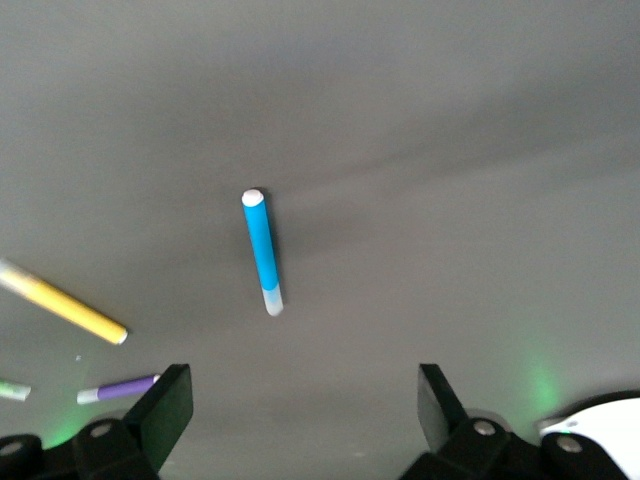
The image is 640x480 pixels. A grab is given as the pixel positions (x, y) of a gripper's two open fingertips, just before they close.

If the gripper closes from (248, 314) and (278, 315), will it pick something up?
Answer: No

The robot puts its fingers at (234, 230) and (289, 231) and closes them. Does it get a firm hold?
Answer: Yes

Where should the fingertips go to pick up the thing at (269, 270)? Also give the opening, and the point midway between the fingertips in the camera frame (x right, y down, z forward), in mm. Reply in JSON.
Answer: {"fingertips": [[246, 260], [289, 260]], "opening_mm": 36, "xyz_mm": [-45, 16, 320]}

